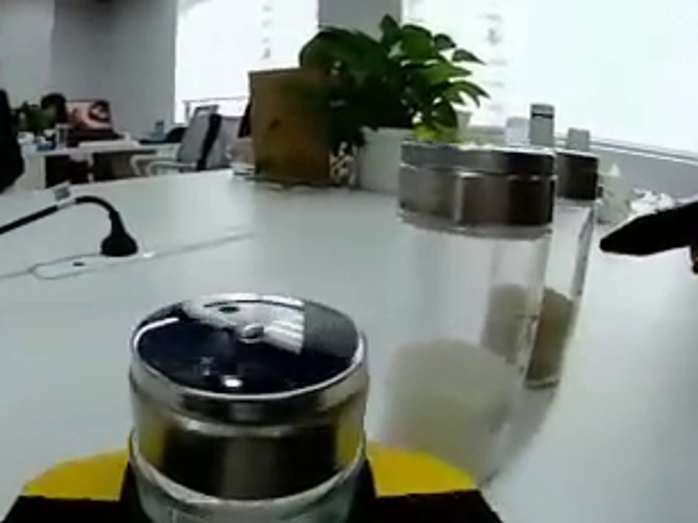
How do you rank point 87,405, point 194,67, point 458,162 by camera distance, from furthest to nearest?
point 194,67 → point 87,405 → point 458,162

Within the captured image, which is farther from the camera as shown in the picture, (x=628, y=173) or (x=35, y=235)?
(x=628, y=173)

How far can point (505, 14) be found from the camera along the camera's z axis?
218.6 cm

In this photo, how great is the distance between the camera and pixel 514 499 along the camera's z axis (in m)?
0.16

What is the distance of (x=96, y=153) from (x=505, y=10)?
8.675 feet

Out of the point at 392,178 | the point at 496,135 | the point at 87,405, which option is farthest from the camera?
the point at 496,135

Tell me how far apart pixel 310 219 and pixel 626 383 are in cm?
46.9

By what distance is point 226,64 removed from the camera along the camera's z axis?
3508mm

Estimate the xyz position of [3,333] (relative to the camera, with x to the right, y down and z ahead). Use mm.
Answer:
(-210, 48, 237)

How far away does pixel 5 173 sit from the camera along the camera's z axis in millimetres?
895

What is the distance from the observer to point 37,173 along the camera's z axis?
2223mm

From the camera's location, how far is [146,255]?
0.42 metres

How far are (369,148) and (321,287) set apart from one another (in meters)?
0.60

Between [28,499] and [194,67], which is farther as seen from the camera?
[194,67]

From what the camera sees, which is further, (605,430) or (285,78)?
(285,78)

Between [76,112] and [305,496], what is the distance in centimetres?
335.3

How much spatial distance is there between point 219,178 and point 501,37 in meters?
1.91

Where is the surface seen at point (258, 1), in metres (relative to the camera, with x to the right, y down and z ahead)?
(-0.618, -1.975, 3.200)

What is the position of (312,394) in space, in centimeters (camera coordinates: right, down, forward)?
(-0.5, 2.1, 7.3)

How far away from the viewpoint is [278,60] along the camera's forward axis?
3.19 m

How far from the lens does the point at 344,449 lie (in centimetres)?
8.1

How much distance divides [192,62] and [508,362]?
4.24 m

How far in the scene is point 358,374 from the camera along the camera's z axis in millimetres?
81
